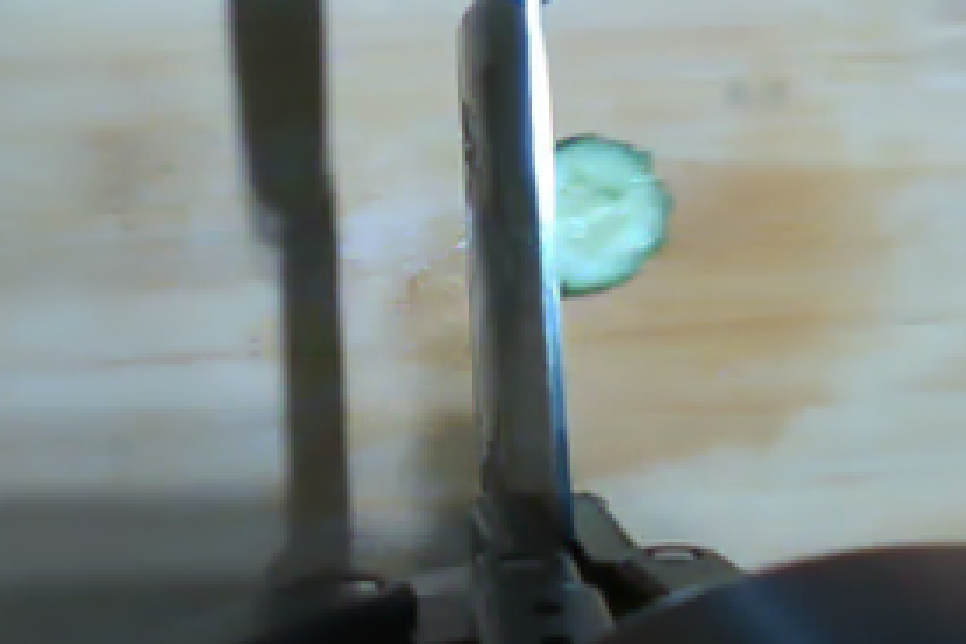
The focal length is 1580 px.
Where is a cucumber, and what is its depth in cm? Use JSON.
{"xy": [617, 201], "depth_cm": 38.4}
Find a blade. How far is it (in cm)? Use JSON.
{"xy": [502, 33], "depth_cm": 19.4}
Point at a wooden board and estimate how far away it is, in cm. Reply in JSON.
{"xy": [890, 365], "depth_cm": 40.2}
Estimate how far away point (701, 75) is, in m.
0.40
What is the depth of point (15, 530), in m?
0.38
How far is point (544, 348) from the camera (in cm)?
18.4
